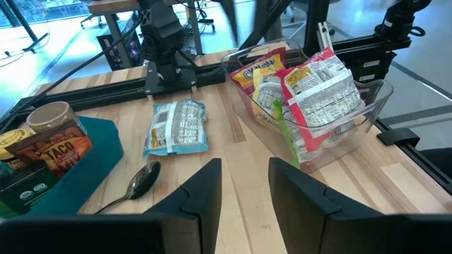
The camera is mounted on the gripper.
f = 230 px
> From the camera's own point of view, is the dark packet @ (54, 149) toward its left or right?
Left
> Would pushing the dark packet @ (54, 149) toward the gripper mean moving it leftward in the camera's view?
No
> If the teal bin @ (99, 152) were pushed to the right in the image, would it end up nearer the photo's centre?
Yes
